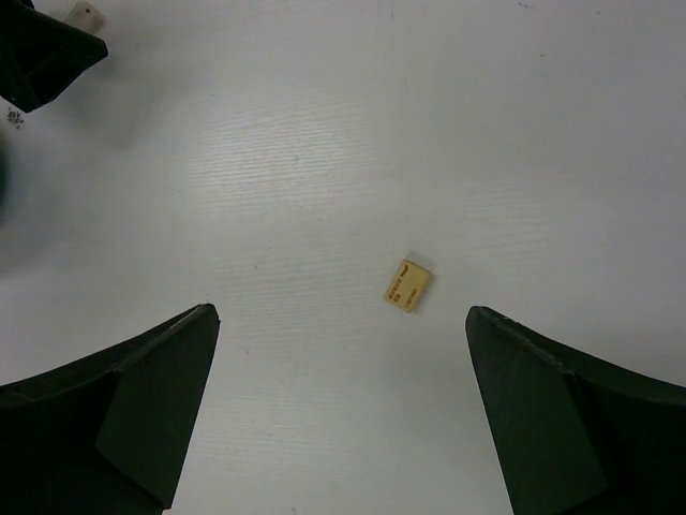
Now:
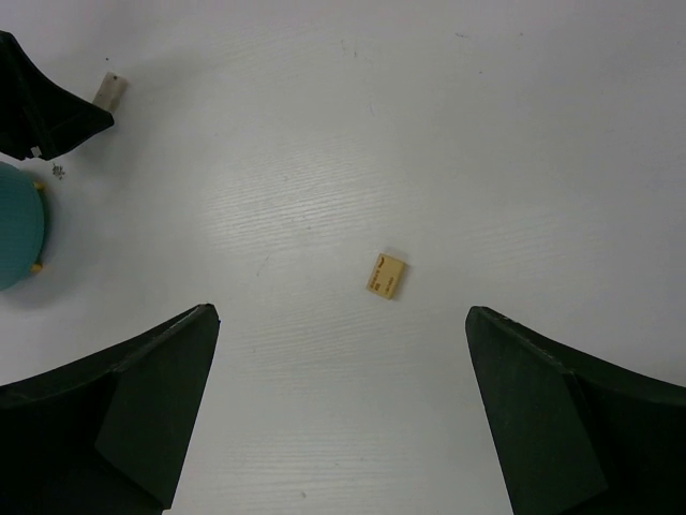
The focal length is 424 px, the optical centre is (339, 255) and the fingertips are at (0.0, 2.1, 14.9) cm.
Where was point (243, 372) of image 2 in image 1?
[234, 375]
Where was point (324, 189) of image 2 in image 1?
[341, 176]
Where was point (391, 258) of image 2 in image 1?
[416, 265]
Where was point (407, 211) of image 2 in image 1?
[438, 213]
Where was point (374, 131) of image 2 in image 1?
[407, 112]
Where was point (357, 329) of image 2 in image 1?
[368, 341]
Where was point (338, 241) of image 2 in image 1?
[353, 239]
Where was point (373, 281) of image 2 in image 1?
[392, 291]
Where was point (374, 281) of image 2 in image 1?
[394, 291]
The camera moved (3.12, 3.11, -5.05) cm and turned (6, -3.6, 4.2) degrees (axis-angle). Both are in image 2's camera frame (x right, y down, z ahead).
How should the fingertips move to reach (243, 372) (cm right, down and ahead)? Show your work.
Match in image 1: (234, 375)
Lens distortion: small
With the camera's turn undone = (234, 375) rotated by (-6, 3.6, -4.2) degrees = (269, 429)
Disparity in y = 429 - 372 = 57 px
Pixels from centre = 429 - 255 = 174 px
Depth = (focal length · move down - pixels from centre · move ahead) / disparity = (424 · 3.11 - 174 · (-5.05)) / 57 = (1318.64 - (-878.7)) / 57 = 2197.34 / 57 = 38.5 cm
Right of the camera = (x - centre x) · depth / focal length = (243 - 339) · 38.5 / 424 = -8.7 cm
Down from the camera = (y - centre y) · depth / focal length = (372 - 255) · 38.5 / 424 = 10.6 cm
From the fingertips = (right, down, depth) - fingertips = (-8.7, 10.6, 38.5) - (0.0, 2.1, 14.9) = (-8.7, 8.5, 23.6) cm
Between the fingers? no
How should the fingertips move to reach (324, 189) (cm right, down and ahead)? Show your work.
Match in image 1: (341, 176)
Lens distortion: small
With the camera's turn undone = (341, 176) rotated by (-6, 3.6, -4.2) degrees = (363, 220)
Disparity in x = 363 - 324 = 39 px
Pixels from centre = 363 - 339 = 24 px
Depth = (focal length · move right - pixels from centre · move ahead) / disparity = (424 · 3.12 - 24 · (-5.05)) / 39 = (1322.88 - (-121.2)) / 39 = 1444.08 / 39 = 37.0 cm
Right of the camera = (x - centre x) · depth / focal length = (324 - 339) · 37.0 / 424 = -1.3 cm
Down from the camera = (y - centre y) · depth / focal length = (189 - 255) · 37.0 / 424 = -5.8 cm
From the fingertips = (right, down, depth) - fingertips = (-1.3, -5.8, 37.0) - (0.0, 2.1, 14.9) = (-1.3, -7.9, 22.1) cm
Between the fingers? no
